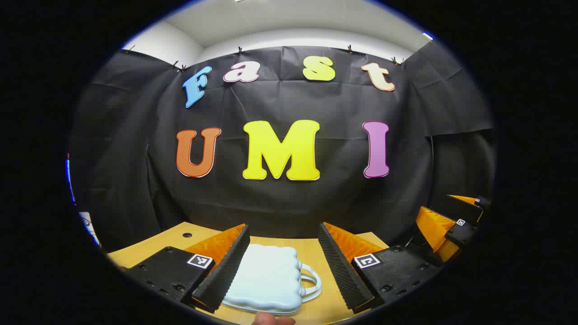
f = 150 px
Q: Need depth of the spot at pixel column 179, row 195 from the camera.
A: It's roughly 520 mm from the lens.
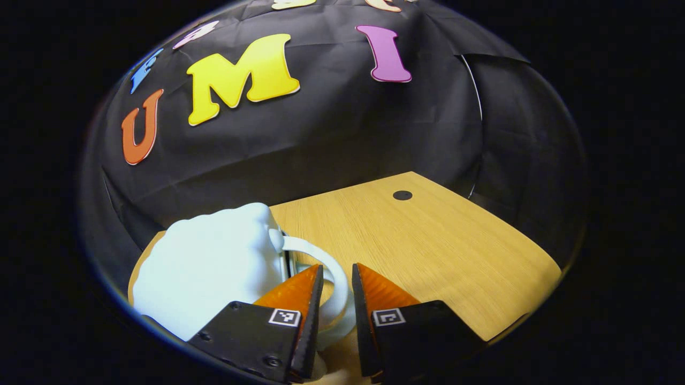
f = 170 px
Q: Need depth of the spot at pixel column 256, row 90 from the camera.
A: It's roughly 324 mm from the lens.
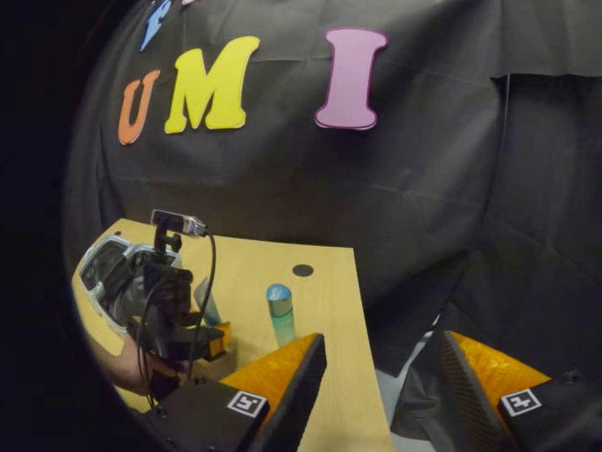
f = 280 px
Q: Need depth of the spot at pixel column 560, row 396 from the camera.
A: It's roughly 42 mm from the lens.
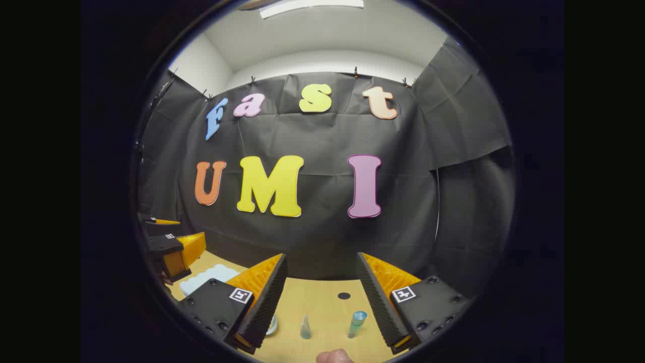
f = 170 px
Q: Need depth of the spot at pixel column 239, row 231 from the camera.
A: It's roughly 642 mm from the lens.
